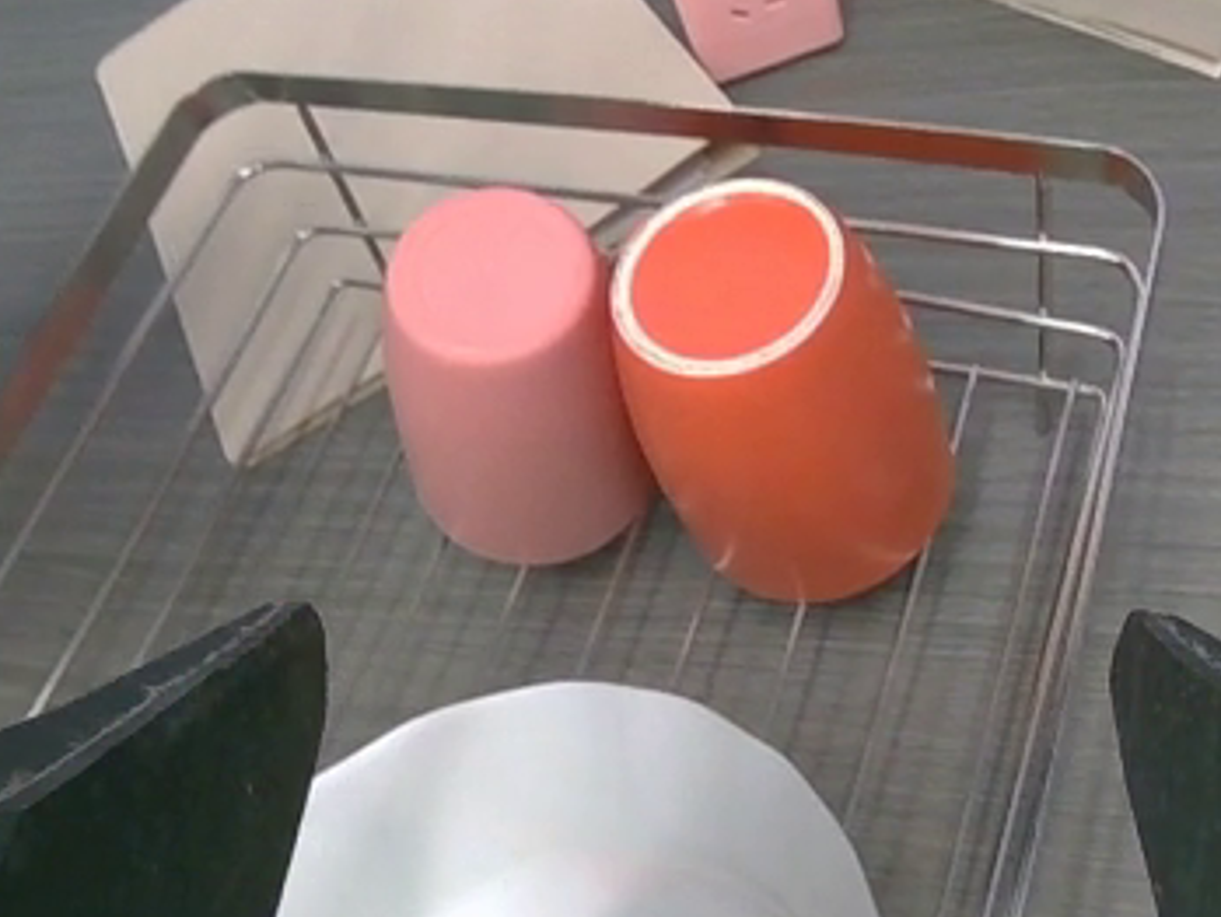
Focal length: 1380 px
(1) Told to pick the object farther left in the photo, which should the robot choose: the pink cup at (516, 435) or the orange cup at (781, 400)?
Solution: the pink cup
(2) Would a gripper moving from the orange cup at (781, 400) to the pink cup at (516, 435) need to go rightward in the frame?
Solution: no
(3) If the dish rack at (89, 537) were pushed to the right in the image, would it end up nearer the photo's centre?
Solution: yes
